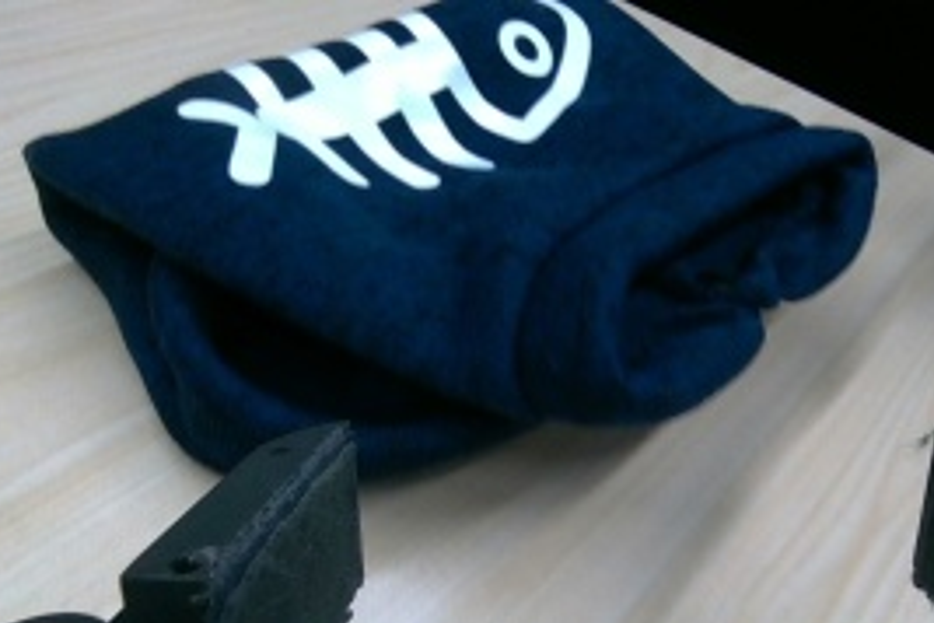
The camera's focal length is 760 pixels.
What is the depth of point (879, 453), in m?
0.23
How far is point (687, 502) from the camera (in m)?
0.20
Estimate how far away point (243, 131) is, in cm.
19.3
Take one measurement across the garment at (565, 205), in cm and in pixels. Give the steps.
True span ≈ 21.2 cm
Opposite edges: (126, 341), (825, 126)
Apparent span = √((825 - 126)² + (341 - 126)²) = 731 px
